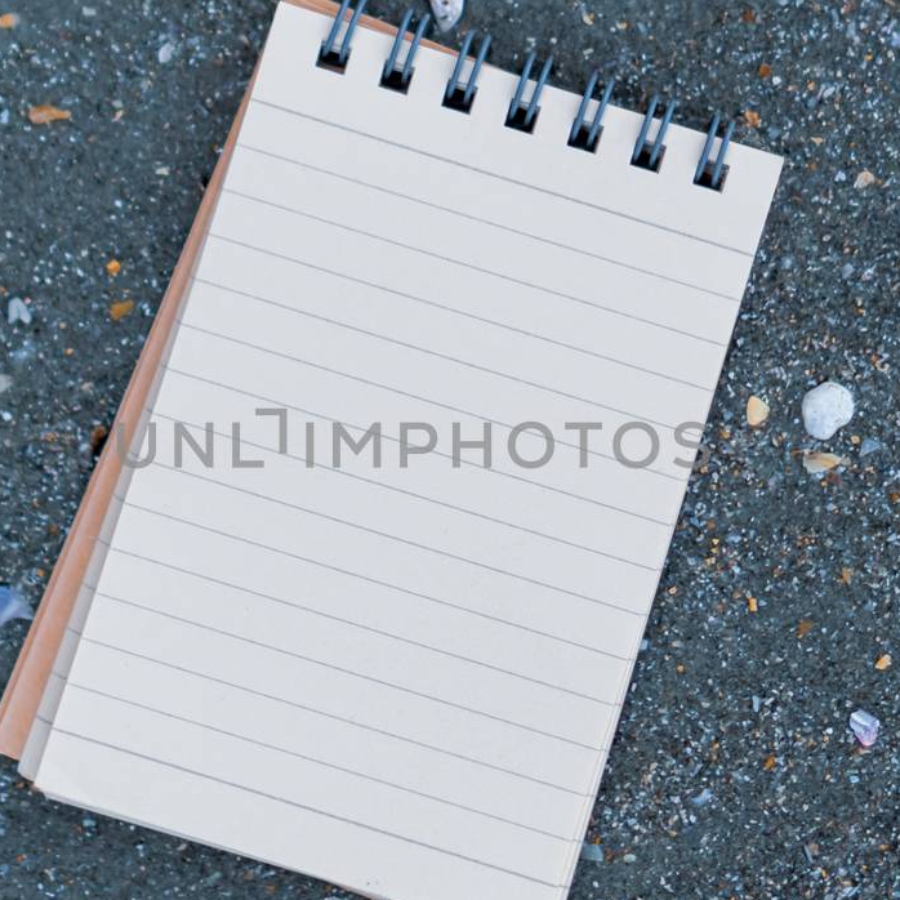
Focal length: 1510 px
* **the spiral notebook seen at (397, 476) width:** 7.0 cm.
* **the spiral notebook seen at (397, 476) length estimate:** 10.7 cm.
